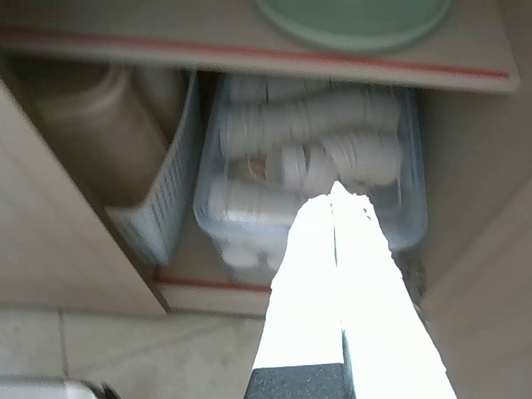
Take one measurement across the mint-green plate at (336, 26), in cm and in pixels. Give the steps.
Real size: about 14.9 cm
Opposite edges: (278, 26), (435, 26)
Size in pixels = 435 - 278 = 157 px
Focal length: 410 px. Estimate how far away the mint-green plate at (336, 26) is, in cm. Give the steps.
Distance = focal length * real size / size in pixels = 410 * 14.9 / 157 = 38.9 cm
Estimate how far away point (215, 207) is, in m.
0.530
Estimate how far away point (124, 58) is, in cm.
38.3
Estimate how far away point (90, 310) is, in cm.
75.8
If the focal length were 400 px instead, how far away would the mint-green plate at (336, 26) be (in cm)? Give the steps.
Distance = focal length * real size / size in pixels = 400 * 14.9 / 157 = 38.0 cm
